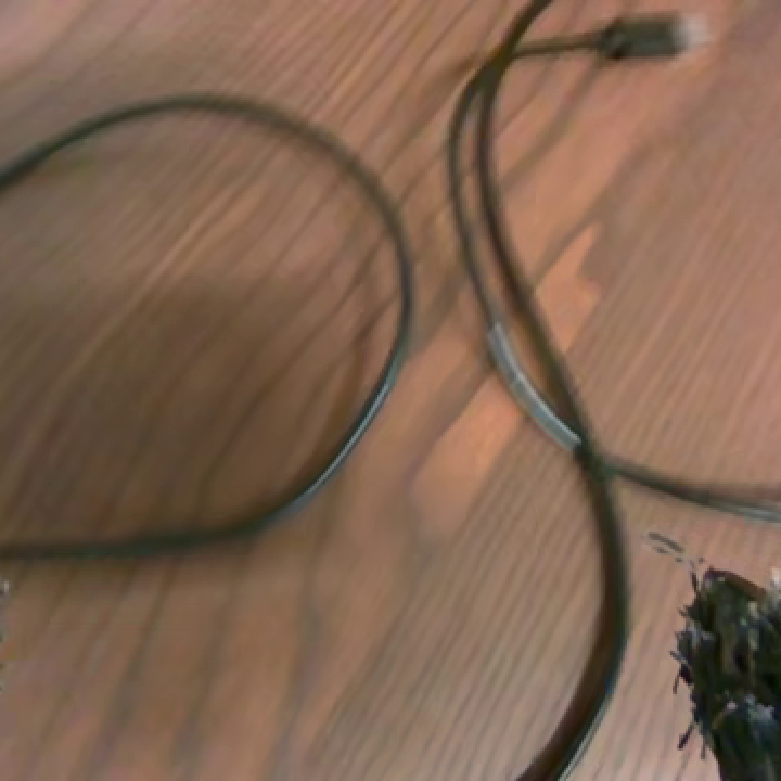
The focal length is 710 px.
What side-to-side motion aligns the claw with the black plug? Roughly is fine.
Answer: right: 13 cm
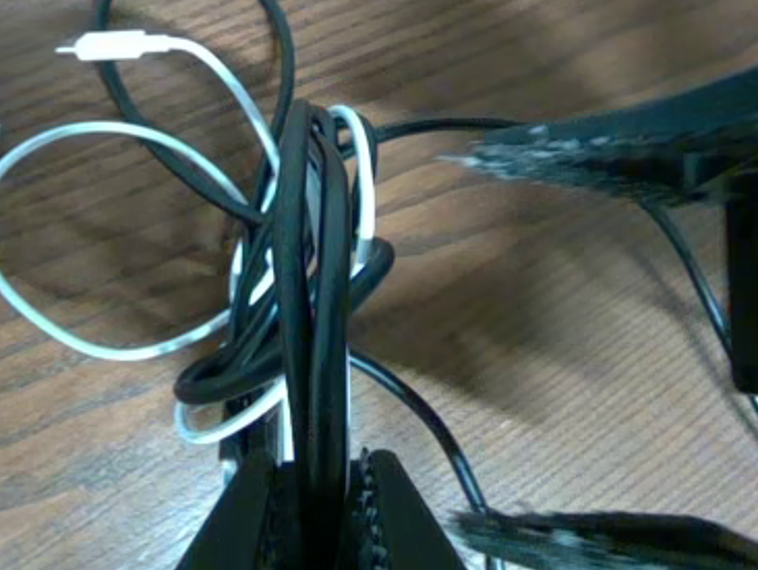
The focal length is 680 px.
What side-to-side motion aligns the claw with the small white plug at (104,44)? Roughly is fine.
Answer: left: 7 cm
